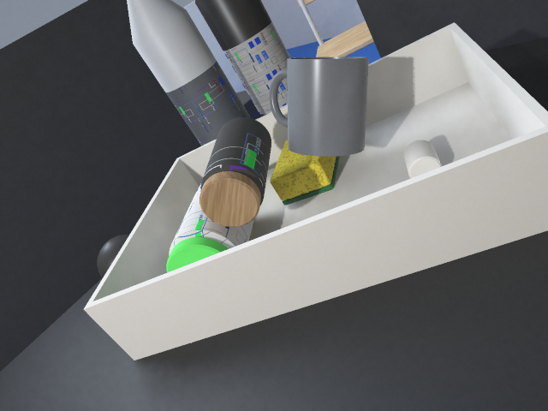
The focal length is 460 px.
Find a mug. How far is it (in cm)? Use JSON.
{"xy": [324, 104], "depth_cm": 44.9}
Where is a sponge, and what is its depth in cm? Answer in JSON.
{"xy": [302, 175], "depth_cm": 51.2}
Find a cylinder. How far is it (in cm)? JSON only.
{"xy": [420, 157], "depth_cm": 41.7}
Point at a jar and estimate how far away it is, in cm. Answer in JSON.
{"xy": [236, 173], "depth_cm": 41.7}
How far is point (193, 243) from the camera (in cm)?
42.1
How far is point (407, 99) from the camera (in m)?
0.578
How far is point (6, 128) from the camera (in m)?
0.869
